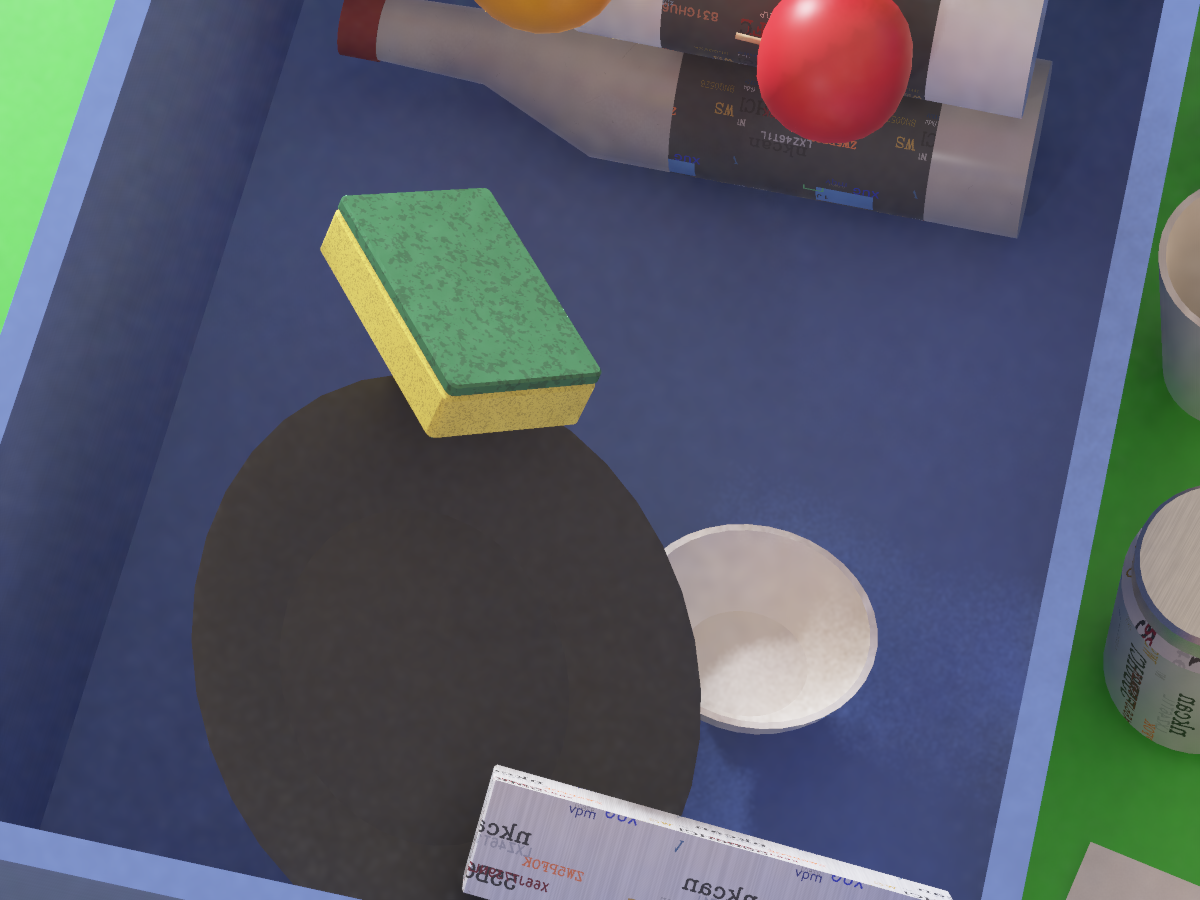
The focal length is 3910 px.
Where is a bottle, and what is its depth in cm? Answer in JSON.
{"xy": [716, 116], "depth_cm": 163.3}
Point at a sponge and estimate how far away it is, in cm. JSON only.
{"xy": [459, 311], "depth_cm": 145.5}
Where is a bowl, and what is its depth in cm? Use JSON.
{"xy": [772, 627], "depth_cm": 156.7}
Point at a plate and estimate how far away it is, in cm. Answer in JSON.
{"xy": [431, 640], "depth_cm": 146.7}
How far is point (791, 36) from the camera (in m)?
1.513
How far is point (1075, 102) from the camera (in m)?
1.706
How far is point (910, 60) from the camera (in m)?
1.530
